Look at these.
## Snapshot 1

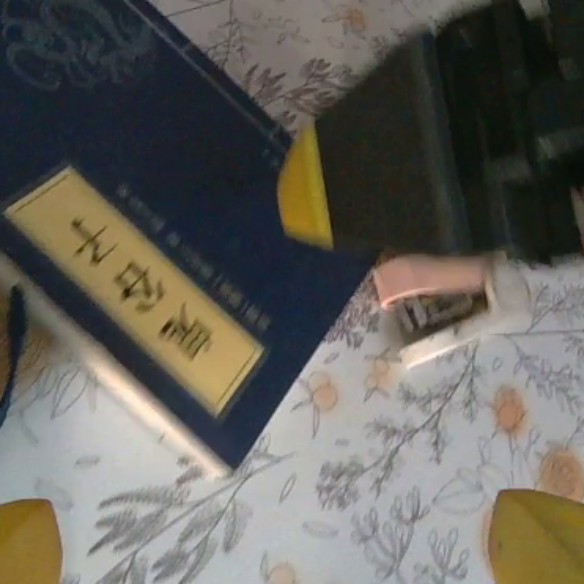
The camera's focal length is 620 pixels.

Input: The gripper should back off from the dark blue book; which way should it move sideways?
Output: Right.
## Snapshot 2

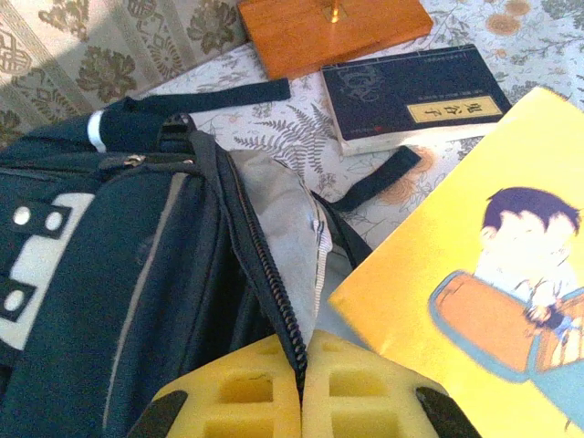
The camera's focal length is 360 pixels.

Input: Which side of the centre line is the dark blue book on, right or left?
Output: Right.
